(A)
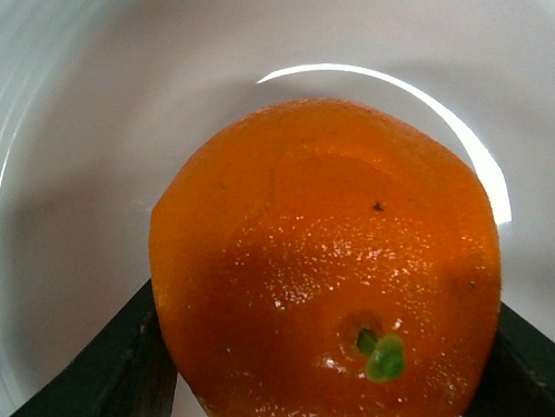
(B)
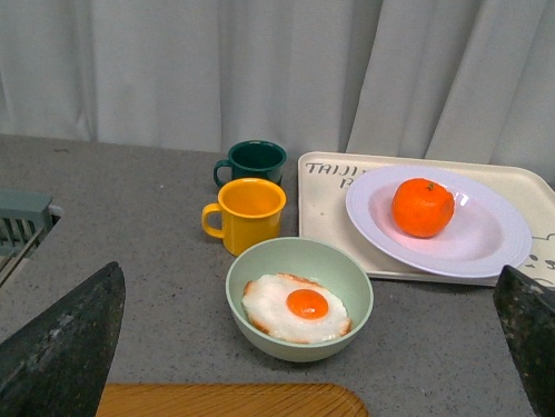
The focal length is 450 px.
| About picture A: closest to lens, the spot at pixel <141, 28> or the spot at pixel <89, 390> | the spot at pixel <89, 390> |
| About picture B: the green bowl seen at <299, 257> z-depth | 47.0 centimetres |
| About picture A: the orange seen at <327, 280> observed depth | 6.8 centimetres |
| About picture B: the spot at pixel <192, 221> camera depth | 58.1 centimetres |
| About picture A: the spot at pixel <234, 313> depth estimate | 6.9 centimetres |
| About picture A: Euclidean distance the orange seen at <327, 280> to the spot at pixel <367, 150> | 2.2 centimetres |
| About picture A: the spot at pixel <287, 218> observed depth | 6.8 centimetres |
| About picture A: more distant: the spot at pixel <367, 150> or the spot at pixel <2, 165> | the spot at pixel <2, 165> |
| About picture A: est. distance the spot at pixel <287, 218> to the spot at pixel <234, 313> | 1.7 centimetres |
